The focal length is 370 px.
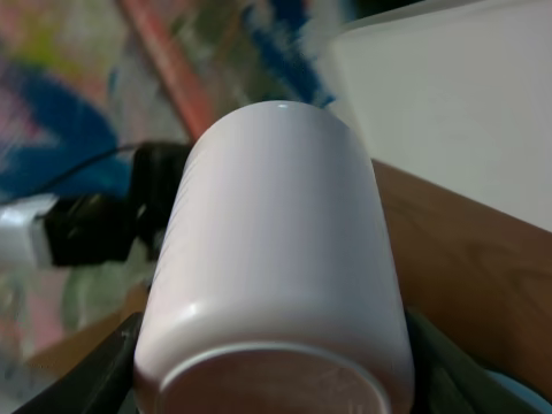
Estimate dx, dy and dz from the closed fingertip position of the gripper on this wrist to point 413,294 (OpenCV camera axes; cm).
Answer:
(22.1, 10.7, 50.2)

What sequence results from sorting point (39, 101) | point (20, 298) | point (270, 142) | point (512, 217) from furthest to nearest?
point (20, 298) → point (39, 101) → point (512, 217) → point (270, 142)

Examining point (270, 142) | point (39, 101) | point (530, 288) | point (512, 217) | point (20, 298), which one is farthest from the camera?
point (20, 298)

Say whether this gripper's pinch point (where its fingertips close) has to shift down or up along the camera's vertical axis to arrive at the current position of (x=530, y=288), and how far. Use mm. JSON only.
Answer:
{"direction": "down", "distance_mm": 80}

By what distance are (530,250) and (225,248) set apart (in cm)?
64.7

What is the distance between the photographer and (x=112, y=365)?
0.072 meters

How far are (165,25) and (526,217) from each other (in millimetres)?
866

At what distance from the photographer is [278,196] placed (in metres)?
0.085

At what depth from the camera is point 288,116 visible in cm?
10.7

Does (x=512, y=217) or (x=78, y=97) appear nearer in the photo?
(x=512, y=217)

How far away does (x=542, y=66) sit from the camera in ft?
1.550

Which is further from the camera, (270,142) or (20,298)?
(20,298)

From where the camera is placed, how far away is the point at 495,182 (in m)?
0.655

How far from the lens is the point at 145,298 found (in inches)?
38.92

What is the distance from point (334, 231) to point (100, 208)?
1.146 ft

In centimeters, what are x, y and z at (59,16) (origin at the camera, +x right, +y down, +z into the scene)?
(-48.6, -42.7, 82.9)

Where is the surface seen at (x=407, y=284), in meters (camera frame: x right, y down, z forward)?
(0.220, 0.130, 0.623)

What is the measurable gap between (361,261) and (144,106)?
96.0 cm

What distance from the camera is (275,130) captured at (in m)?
0.102

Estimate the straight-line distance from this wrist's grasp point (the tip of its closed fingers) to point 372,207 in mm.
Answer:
42

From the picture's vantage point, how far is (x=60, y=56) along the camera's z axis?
853mm

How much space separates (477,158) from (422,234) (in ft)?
0.555

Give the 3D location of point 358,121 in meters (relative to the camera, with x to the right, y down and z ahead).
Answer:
(0.235, -0.245, 1.065)

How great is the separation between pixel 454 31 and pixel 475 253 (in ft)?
1.177

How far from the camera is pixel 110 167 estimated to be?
0.950 meters

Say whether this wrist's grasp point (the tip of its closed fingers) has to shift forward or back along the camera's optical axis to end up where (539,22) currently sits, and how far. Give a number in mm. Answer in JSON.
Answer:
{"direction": "forward", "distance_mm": 356}
